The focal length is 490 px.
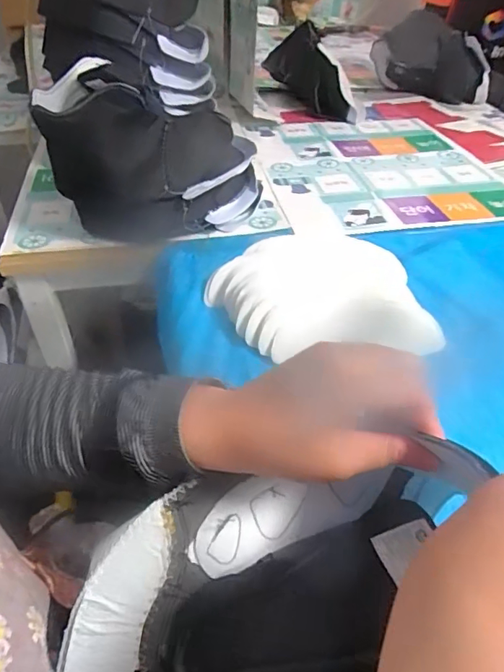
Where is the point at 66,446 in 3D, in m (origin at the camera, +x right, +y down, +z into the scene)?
(-0.122, 0.073, 0.325)

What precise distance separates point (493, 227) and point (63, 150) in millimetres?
599

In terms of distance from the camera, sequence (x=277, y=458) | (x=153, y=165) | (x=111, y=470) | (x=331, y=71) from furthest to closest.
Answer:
(x=331, y=71), (x=153, y=165), (x=111, y=470), (x=277, y=458)

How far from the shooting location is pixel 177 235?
680 millimetres

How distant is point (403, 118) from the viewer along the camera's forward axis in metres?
1.119

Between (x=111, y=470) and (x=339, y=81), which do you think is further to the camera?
(x=339, y=81)

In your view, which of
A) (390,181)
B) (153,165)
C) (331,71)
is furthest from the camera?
(331,71)

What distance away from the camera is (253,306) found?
520 millimetres

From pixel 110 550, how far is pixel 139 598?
0.034 m

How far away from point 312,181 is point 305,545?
661 millimetres

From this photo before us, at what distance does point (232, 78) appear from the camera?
1006 millimetres

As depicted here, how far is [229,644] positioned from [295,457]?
4.66 inches

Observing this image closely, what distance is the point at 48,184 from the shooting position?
0.797m

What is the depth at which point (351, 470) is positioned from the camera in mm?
271

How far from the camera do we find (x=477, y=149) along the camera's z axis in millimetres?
1007

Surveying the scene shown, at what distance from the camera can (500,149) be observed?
0.994 meters

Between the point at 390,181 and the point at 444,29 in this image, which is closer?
the point at 390,181

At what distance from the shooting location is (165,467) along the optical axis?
304 mm

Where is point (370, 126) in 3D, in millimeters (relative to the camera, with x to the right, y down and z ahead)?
(259, -457, 1074)

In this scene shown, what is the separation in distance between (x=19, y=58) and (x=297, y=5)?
1.073 m

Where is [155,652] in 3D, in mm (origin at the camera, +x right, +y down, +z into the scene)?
(-55, 181, 282)

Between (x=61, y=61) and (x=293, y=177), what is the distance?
0.394m

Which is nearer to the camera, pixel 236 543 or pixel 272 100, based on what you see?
pixel 236 543
